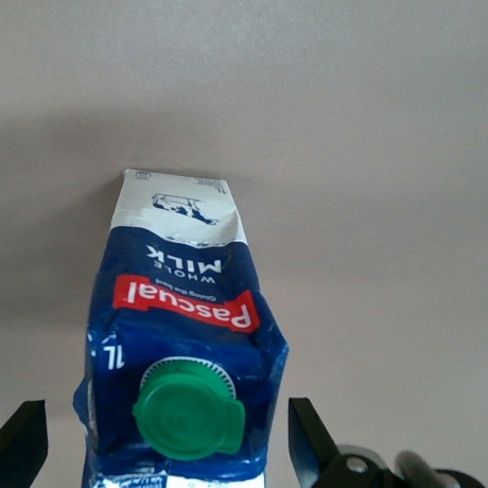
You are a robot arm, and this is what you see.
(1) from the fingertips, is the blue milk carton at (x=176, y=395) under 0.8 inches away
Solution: no
